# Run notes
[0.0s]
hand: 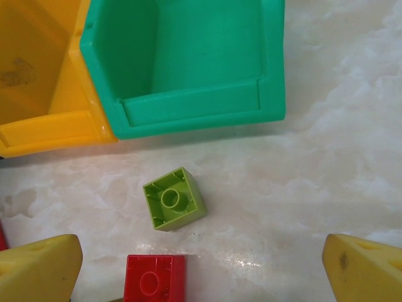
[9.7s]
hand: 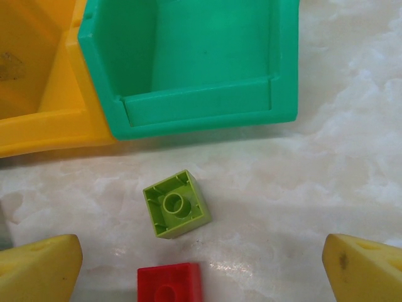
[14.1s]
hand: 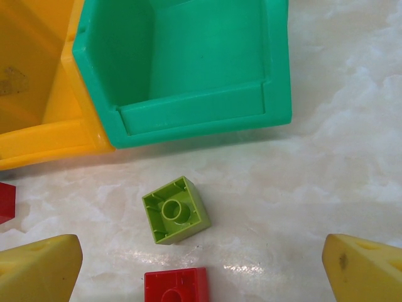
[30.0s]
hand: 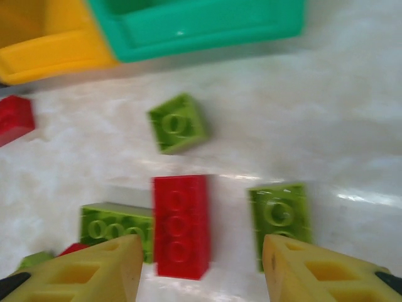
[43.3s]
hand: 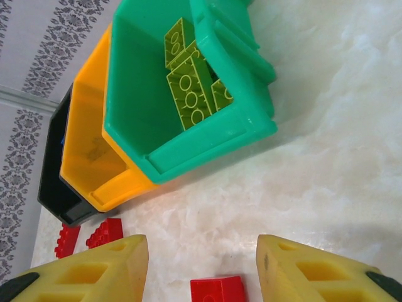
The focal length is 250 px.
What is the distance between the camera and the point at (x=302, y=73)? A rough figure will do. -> Approximately 171 millimetres.
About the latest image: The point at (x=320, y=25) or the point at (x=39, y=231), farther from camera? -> Looks like the point at (x=39, y=231).
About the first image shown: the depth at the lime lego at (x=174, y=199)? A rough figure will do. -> Looks like 172 millimetres.
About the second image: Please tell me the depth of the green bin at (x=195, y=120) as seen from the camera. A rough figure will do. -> Close to 156 millimetres.
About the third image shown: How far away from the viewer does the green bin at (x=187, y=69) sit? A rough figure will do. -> The green bin at (x=187, y=69) sits about 217 millimetres away.
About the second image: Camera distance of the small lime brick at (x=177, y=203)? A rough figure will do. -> Looks like 161 millimetres.
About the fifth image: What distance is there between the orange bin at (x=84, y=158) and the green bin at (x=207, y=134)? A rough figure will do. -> Roughly 197 millimetres.
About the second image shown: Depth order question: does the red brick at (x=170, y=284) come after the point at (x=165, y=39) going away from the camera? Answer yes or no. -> no
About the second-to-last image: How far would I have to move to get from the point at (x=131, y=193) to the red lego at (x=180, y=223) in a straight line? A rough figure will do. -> Looks like 60 millimetres.
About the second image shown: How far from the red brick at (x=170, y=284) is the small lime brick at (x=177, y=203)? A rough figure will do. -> I get 48 millimetres.
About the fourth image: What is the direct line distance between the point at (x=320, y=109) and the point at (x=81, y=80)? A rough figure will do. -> Around 200 millimetres.
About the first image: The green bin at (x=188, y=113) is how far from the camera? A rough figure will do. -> It's 164 millimetres away.
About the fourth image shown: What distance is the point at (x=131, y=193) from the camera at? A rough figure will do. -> Its depth is about 197 millimetres.
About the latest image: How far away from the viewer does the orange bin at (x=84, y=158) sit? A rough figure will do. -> Somewhere near 300 millimetres.
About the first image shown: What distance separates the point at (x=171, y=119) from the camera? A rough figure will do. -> The depth is 168 millimetres.
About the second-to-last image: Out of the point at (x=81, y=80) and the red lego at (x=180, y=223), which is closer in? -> The red lego at (x=180, y=223) is closer to the camera.
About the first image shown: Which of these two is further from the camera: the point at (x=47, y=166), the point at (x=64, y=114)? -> The point at (x=47, y=166), it's more distant.
